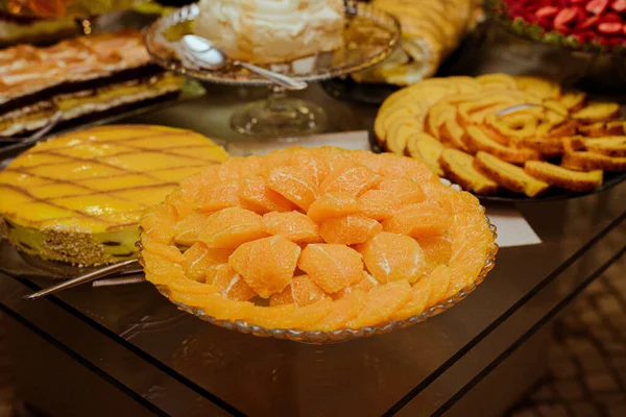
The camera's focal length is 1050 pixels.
Q1. the glass plate at (x=350, y=333) or the metal spoon at (x=220, y=60) nearer to camera
A1. the glass plate

Q2. Tell me the distance between the metal spoon at (x=220, y=60) and the glass plate at (x=350, y=333). Give it in mm. No need to be exact.
A2. 508mm

Q3. How far would I have to move to get from the spot at (x=8, y=291) to the spot at (x=488, y=52) in a straight line? Give it in mm. No need to be exact.
A3. 859mm

Q4. Depth to the spot at (x=472, y=162), please. Give it in mm. No need to be exact.
A4. 1171mm

Q5. The spot at (x=488, y=52): less than 700mm from camera? True or false?
A5. false

Q6. Tell me if the spot at (x=617, y=170) is nearer to the camera than 700mm. True or false?
A6. false

Q7. Can you tell how far the spot at (x=8, y=291) is from the camera? Give it in mm. No need to be exact.
A7. 1059mm

